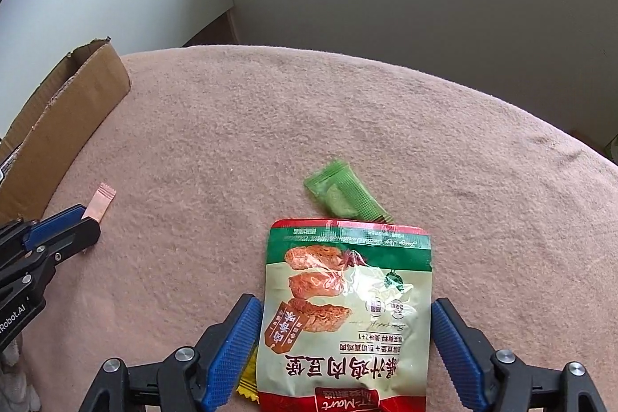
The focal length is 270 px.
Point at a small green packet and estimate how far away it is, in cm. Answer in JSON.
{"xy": [335, 187], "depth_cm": 13.7}
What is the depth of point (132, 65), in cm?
20.6
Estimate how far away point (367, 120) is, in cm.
15.8
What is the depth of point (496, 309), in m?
0.116
